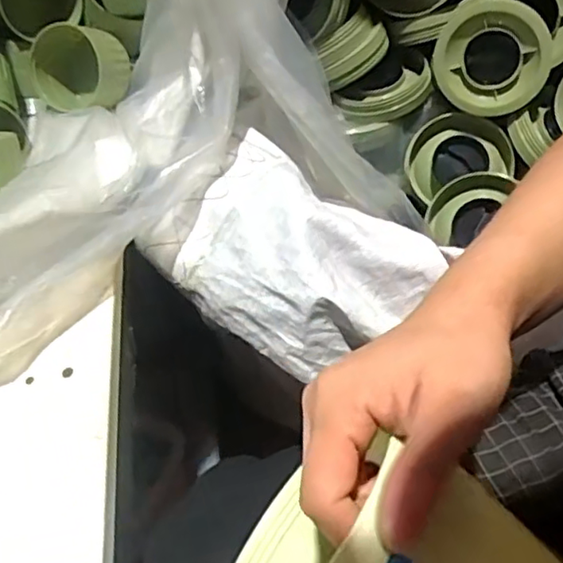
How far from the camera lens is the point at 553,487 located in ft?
1.234

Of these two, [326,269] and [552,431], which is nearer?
[552,431]

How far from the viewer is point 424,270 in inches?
22.44

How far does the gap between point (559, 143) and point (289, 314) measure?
0.916ft

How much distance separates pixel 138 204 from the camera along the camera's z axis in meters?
0.572

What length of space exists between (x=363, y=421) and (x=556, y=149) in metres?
0.233

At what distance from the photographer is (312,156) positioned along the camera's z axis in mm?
714

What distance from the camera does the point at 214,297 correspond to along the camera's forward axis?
0.606 m

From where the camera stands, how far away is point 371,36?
780mm

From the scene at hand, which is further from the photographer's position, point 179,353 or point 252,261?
point 179,353

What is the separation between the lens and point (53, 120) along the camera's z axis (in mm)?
686

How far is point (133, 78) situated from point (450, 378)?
1.885 feet

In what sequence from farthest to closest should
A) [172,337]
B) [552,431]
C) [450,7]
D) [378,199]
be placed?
[172,337] > [450,7] > [378,199] > [552,431]

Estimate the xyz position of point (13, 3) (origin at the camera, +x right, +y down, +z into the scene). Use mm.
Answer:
(-326, -338, 743)

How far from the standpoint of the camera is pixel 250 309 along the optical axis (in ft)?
1.947

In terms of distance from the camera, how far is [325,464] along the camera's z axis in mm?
261

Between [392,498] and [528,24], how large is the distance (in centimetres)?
67.0

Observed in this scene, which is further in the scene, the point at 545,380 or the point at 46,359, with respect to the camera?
the point at 46,359

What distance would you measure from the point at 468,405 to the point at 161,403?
0.798 meters

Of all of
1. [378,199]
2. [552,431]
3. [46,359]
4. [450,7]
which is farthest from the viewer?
[450,7]

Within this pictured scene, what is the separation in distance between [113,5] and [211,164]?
245mm

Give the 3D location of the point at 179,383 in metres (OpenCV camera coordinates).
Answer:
(-0.161, 0.160, 1.002)

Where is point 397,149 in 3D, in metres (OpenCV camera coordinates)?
(0.158, -0.179, 0.833)
